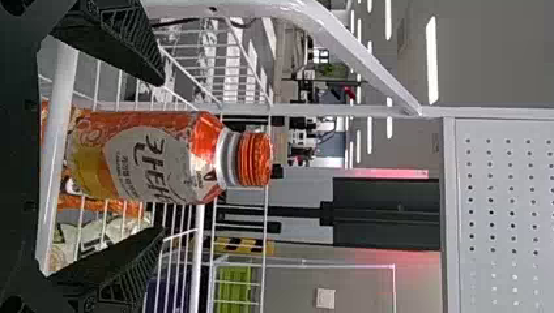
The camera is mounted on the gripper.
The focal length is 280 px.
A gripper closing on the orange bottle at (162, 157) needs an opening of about 5.9 centimetres.
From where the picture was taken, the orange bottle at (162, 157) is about 17.3 centimetres away.
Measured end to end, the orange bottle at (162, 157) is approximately 13.3 centimetres.
